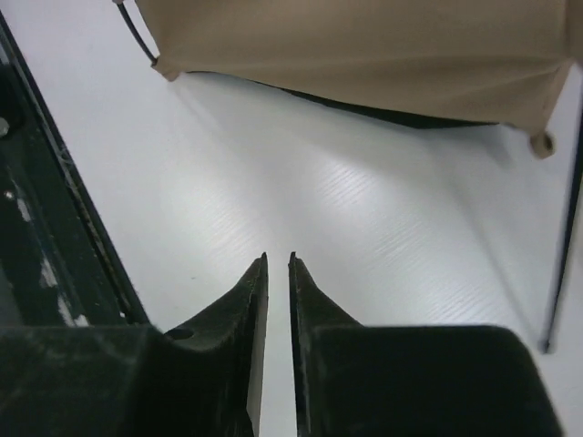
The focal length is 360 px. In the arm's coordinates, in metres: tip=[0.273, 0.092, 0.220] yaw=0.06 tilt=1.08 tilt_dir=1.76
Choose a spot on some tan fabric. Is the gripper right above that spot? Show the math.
Tan fabric: pixel (462, 59)
Where the gripper would land: (338, 281)
Error right in the picture ≈ 0.094 m
Error up in the picture ≈ 0.119 m
Picture right, in the arm's axes = (cos(yaw), sin(yaw)) = (cos(0.06), sin(0.06)) = (0.998, 0.060)
Picture up, in the arm's axes = (-sin(yaw), cos(yaw)) = (-0.060, 0.998)
Move = error right × picture right + error up × picture up = 0.094 × (0.998, 0.060) + 0.119 × (-0.060, 0.998) = (0.087, 0.124) m
New position = tip + move = (0.273, 0.092) + (0.087, 0.124) = (0.360, 0.216) m
Length of the move = √(0.087² + 0.124²) = 0.151 m
Lined up (within 0.02 m)? 0.151 ≥ 0.02, so no
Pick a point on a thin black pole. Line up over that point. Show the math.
Thin black pole: pixel (547, 339)
Where the gripper would land: (338, 281)
Error right in the picture ≈ 0.175 m
Error up in the picture ≈ -0.053 m
Picture right, in the arm's axes = (cos(yaw), sin(yaw)) = (cos(0.06), sin(0.06)) = (0.998, 0.060)
Picture up, in the arm's axes = (-sin(yaw), cos(yaw)) = (-0.060, 0.998)
Move = error right × picture right + error up × picture up = 0.175 × (0.998, 0.060) + (-0.053) × (-0.060, 0.998) = (0.178, -0.042) m
New position = tip + move = (0.273, 0.092) + (0.178, -0.042) = (0.451, 0.050) m
Length of the move = √(0.178² + (-0.042)²) = 0.183 m
Lined up before moving (within 0.02 m)? 0.183 ≥ 0.02, so no
